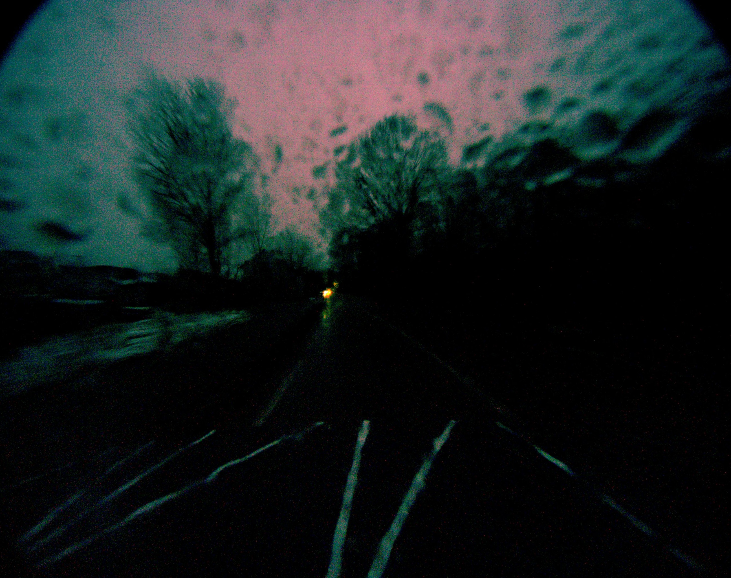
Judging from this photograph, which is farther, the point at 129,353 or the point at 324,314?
the point at 324,314

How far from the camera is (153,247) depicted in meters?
16.2

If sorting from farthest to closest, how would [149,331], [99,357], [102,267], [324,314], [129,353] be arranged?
[102,267] → [324,314] → [149,331] → [129,353] → [99,357]

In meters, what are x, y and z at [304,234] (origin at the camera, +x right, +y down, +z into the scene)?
(-10.56, -9.62, 43.29)

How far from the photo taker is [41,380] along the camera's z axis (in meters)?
4.66

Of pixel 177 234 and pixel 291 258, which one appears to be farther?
pixel 291 258

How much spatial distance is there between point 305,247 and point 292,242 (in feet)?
8.47

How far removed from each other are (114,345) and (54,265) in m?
46.4

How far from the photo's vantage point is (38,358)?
18.9 ft

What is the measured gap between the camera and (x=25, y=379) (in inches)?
183

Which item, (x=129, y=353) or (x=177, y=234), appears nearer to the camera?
(x=129, y=353)

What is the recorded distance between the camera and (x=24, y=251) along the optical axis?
107 feet

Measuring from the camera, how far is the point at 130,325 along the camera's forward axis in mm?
10187

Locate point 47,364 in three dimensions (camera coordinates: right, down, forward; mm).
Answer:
(-6900, 1564, 5544)

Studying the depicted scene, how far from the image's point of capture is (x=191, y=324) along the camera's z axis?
11.6m

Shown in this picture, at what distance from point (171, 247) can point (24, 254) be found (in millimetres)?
30965

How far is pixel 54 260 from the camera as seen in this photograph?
35199 mm

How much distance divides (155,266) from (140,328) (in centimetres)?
1049

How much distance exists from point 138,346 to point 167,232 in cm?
1456

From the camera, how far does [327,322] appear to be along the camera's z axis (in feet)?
44.0

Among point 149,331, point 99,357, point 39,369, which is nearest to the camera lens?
point 39,369

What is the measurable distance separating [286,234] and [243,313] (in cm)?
3049

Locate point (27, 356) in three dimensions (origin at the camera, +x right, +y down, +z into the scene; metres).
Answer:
(-7.69, 1.46, 5.81)
